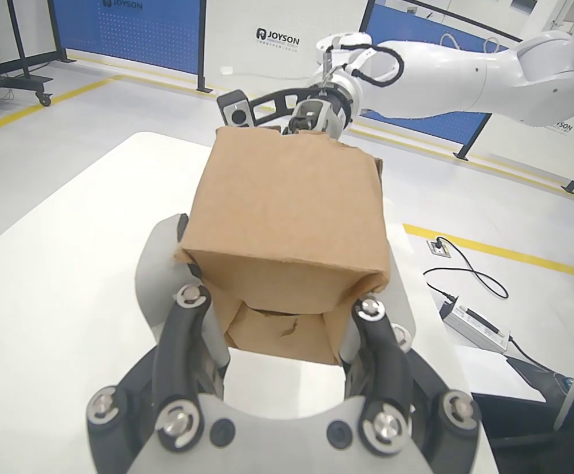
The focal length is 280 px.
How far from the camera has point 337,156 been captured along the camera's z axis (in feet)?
0.376

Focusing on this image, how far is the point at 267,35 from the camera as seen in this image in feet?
8.171

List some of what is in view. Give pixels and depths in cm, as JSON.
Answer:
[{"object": "carton", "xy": [286, 208], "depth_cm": 10.1}]

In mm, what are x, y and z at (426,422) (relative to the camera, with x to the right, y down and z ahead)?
(38, 50, 72)

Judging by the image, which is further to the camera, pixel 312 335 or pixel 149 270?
pixel 312 335

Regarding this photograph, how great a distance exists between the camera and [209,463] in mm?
52

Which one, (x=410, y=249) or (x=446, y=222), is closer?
(x=410, y=249)

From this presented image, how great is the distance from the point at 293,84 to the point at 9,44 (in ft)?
8.248

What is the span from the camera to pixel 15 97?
74.58 inches

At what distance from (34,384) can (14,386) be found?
0.58 inches

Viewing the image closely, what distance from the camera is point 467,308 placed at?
121.5cm

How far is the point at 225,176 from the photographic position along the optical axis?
108 mm

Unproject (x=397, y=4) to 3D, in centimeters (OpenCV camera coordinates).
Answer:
(95.7, -200.9, 229.3)

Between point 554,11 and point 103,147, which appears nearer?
point 103,147

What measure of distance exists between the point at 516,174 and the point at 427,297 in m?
3.620

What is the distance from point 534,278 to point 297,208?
217.2cm

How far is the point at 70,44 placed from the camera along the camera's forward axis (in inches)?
103.61

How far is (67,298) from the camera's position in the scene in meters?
0.275
